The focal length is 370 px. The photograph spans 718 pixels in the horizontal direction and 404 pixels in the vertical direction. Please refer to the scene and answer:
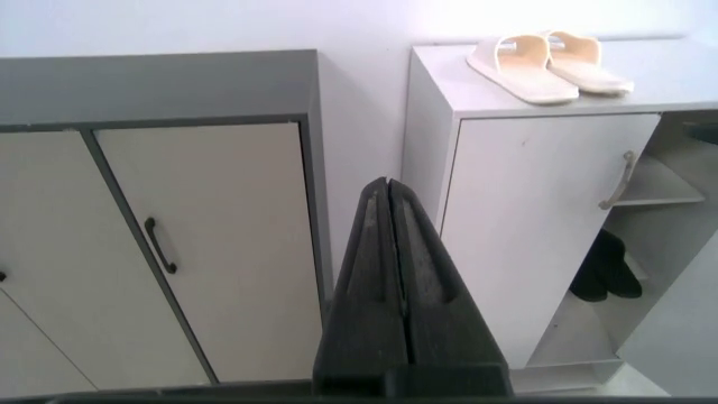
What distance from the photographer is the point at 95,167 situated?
0.463 m

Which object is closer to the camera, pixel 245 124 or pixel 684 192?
pixel 245 124

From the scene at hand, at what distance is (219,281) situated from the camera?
1.992 ft

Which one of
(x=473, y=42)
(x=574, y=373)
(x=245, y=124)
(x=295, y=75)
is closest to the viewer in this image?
(x=245, y=124)

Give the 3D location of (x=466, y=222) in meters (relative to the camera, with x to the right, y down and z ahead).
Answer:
(0.167, 0.024, 0.562)

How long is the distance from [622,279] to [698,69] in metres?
0.435

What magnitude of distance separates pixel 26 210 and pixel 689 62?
107.6 cm

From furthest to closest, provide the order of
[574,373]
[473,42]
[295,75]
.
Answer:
1. [574,373]
2. [473,42]
3. [295,75]

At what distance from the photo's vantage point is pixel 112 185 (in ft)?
1.571

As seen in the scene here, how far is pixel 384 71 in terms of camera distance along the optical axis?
71.5 centimetres

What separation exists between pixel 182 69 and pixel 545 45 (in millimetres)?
557

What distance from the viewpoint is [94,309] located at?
638mm

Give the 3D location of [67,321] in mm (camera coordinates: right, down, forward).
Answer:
(-522, 206, 659)

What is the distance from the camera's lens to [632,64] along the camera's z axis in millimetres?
611

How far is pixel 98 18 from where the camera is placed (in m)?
0.609

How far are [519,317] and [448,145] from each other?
463 mm

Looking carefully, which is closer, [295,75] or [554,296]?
[295,75]

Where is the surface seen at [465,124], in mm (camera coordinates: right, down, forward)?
(135, -104, 457)

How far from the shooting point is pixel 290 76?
0.541m

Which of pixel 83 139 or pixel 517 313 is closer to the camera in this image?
pixel 83 139

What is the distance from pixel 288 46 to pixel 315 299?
45.8 centimetres

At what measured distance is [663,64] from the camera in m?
0.617

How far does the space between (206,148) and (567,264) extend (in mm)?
626
